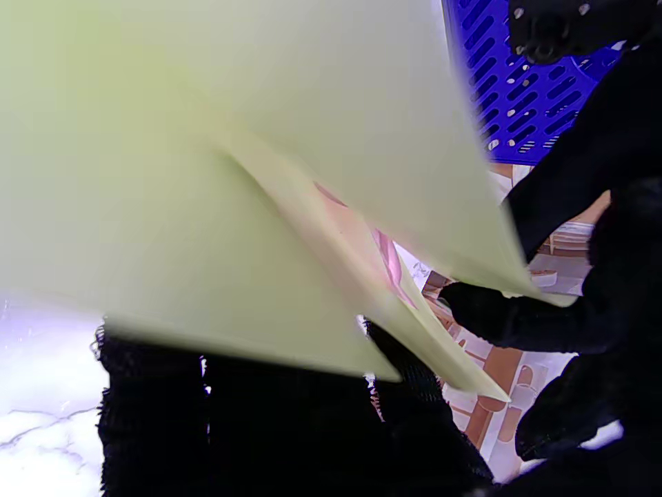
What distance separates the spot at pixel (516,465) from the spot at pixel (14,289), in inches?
26.3 inches

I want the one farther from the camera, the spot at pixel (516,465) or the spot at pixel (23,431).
the spot at pixel (516,465)

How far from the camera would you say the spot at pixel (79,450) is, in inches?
8.1 inches

